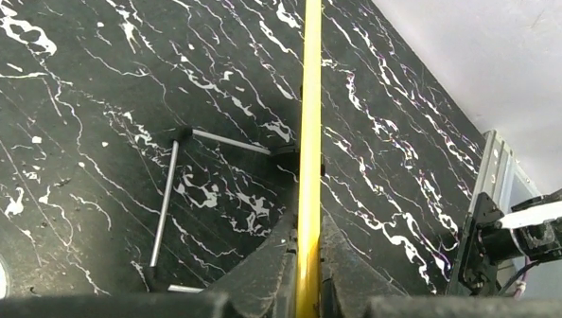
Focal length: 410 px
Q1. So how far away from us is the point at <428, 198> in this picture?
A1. 59.0 cm

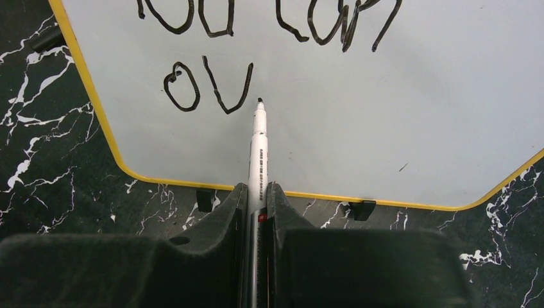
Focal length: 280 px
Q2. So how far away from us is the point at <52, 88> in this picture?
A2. 27.4 cm

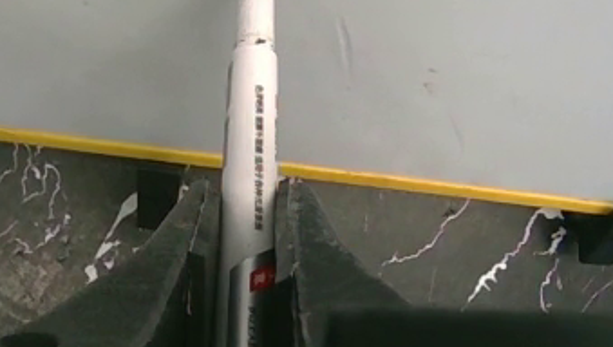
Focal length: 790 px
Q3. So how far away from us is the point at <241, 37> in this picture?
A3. 15.7 cm

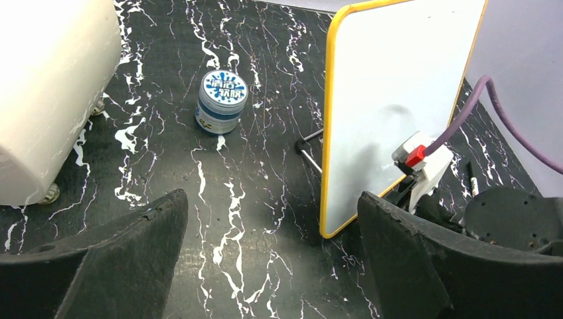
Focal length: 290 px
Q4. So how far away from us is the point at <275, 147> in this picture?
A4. 45.1 cm

